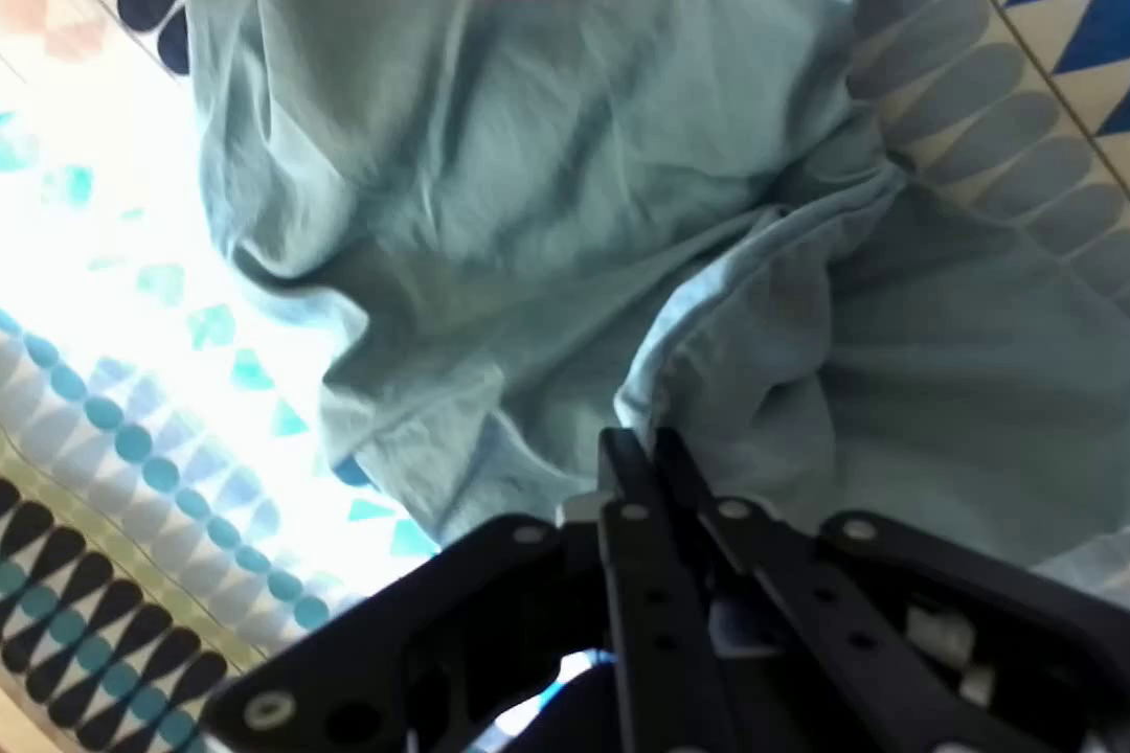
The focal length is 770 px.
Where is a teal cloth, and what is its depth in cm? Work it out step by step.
Pixel: (559, 195)
Edges: (245, 281), (1077, 281)
Size in the image = 1077 - 245 = 832 px
True size ≈ 27.3 cm
Depth = focal length * true size / size in the image = 770 * 27.3 / 832 = 25.3 cm
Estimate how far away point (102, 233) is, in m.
0.305
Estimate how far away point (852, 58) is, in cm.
23.1
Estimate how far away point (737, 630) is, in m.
0.114
